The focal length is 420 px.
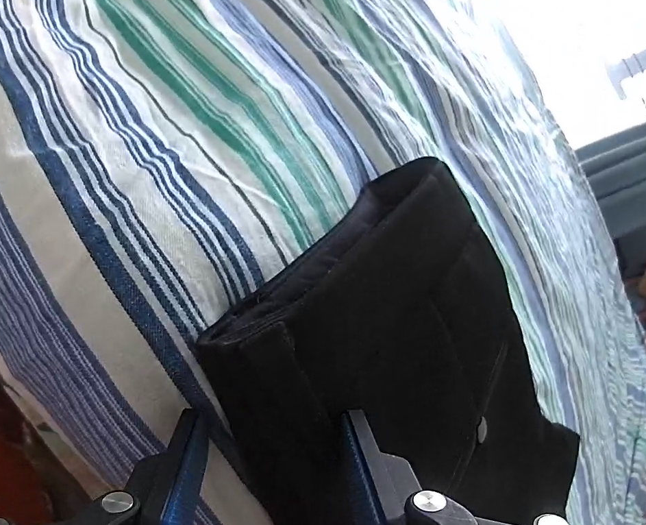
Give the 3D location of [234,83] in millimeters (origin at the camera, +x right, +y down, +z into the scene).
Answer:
(-36, -79, 169)

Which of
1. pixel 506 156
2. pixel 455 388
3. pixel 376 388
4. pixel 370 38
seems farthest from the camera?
pixel 506 156

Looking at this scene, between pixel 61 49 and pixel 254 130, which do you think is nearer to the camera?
pixel 61 49

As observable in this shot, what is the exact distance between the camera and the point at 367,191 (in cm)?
20.0

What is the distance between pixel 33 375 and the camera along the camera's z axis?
0.089 metres

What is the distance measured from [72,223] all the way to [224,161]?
0.064m

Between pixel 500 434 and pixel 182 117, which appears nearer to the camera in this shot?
pixel 182 117

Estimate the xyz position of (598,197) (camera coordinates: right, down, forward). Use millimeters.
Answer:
(1540, -406, 1976)

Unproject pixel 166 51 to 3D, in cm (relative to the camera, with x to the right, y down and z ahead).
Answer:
(-6.1, -8.9, 14.9)

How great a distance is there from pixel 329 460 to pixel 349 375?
2.4 cm

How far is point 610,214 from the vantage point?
1.971m

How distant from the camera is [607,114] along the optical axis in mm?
2051

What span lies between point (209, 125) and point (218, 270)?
2.45 inches

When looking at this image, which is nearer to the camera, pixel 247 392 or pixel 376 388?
pixel 247 392

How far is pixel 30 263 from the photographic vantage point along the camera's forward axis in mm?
84

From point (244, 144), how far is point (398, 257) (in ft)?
0.237

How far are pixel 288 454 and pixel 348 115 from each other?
0.187 metres

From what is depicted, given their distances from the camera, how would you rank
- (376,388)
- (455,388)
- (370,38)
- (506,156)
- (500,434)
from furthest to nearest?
1. (506,156)
2. (370,38)
3. (500,434)
4. (455,388)
5. (376,388)

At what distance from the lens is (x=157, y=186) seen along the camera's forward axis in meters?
0.115

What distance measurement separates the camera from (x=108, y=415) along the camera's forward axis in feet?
0.296

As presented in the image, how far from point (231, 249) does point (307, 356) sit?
0.139 ft

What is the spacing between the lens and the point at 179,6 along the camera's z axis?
0.544 ft

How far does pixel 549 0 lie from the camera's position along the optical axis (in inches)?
81.02
